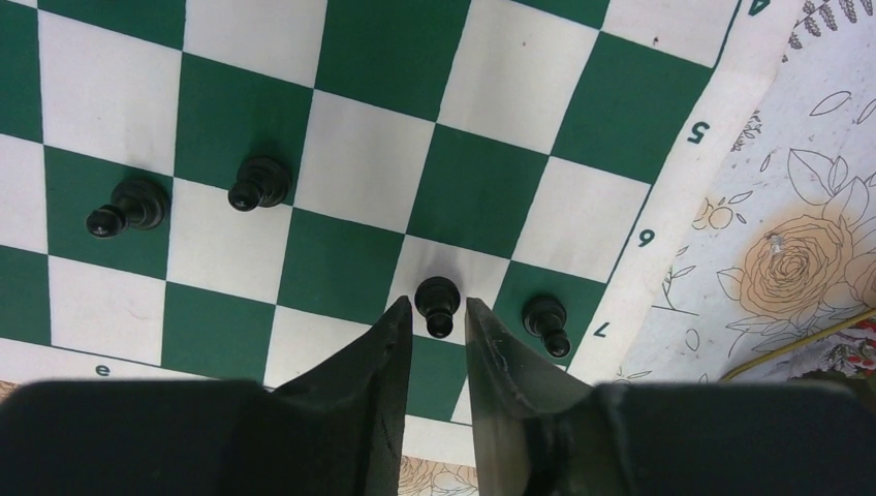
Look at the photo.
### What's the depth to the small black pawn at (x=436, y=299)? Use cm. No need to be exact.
15 centimeters

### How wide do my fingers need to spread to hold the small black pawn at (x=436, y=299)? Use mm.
15 millimeters

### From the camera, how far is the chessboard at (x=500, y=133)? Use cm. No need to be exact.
14 centimeters

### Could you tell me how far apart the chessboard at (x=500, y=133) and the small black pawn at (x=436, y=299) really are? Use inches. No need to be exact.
2 inches

